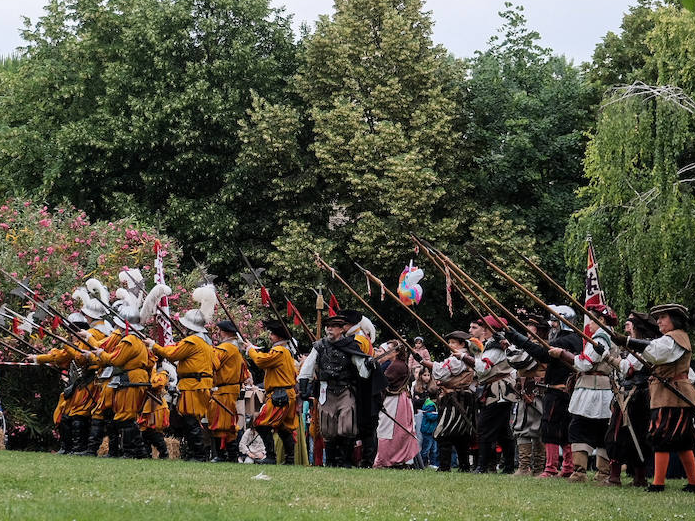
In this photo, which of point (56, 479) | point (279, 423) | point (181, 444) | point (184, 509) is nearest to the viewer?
point (184, 509)

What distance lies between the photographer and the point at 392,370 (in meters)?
21.2

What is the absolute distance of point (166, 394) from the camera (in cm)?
2099

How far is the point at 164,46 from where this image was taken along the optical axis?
40898 millimetres

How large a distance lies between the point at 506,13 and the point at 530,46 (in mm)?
1720

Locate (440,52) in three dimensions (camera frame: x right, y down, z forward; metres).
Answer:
(3.02, -6.78, 42.69)

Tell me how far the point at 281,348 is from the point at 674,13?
1303cm

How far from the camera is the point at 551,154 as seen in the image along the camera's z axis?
1684 inches

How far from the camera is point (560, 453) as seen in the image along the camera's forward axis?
18.4 m

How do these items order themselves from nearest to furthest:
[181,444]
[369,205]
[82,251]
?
[181,444]
[82,251]
[369,205]

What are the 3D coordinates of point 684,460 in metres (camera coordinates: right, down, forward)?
(3.66, 2.17, 14.78)

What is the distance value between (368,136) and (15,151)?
1247 centimetres

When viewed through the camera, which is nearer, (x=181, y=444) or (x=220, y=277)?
(x=181, y=444)

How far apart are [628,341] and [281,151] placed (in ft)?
84.1

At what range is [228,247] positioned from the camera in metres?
39.8

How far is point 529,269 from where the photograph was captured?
128 ft

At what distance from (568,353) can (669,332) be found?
1783 millimetres

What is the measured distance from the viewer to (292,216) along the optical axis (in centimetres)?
3988

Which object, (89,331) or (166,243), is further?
(166,243)

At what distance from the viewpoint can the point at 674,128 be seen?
25.5 m

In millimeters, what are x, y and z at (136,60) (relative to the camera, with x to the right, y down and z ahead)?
(-6822, -6484, 41628)

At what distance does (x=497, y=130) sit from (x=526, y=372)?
25579 mm

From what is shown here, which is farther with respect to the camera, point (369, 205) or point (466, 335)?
point (369, 205)
